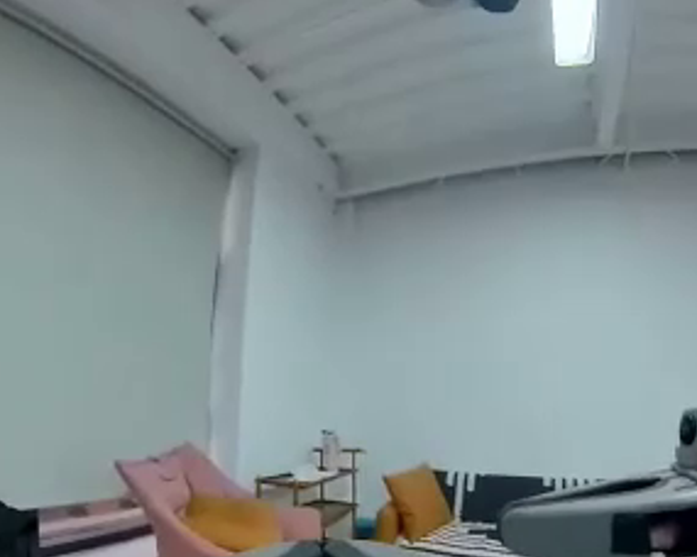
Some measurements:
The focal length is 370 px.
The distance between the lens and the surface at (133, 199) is 1.60 m.
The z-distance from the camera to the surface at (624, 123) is 2.13 m.
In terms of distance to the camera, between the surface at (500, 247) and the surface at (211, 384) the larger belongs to the surface at (500, 247).
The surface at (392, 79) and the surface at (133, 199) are 1.60 m apart.
